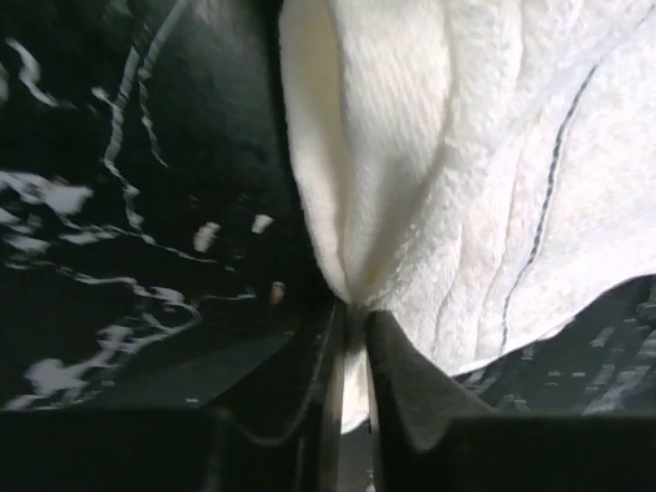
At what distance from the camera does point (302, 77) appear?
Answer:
96 mm.
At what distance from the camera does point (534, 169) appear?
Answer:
141 mm.
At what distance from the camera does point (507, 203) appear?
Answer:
143 mm.
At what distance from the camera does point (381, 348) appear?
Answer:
103 mm.
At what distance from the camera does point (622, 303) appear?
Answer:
264 mm.
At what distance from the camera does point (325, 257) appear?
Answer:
129 mm.
